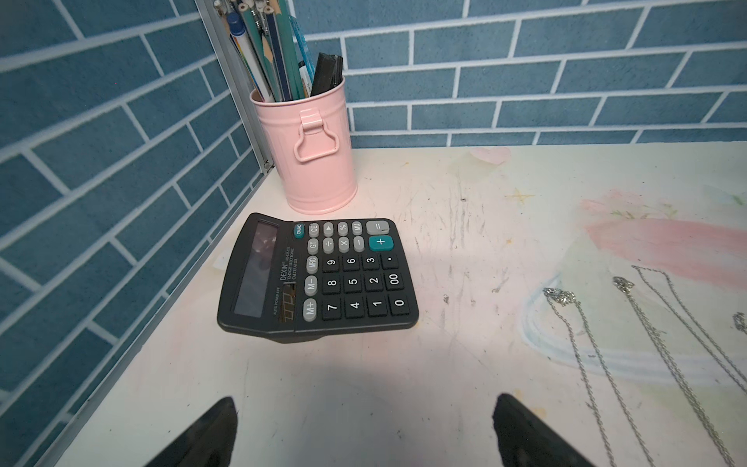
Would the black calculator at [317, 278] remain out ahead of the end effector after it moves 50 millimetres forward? yes
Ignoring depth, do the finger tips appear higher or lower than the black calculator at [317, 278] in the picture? lower
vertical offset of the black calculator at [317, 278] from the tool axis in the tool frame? down 3.0 centimetres
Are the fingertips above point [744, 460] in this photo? yes
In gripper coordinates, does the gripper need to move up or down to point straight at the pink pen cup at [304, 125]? up
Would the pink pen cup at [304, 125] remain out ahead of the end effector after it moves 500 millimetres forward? no
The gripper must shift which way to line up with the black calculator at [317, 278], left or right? left
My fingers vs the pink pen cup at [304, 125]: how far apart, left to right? left 5.6 centimetres
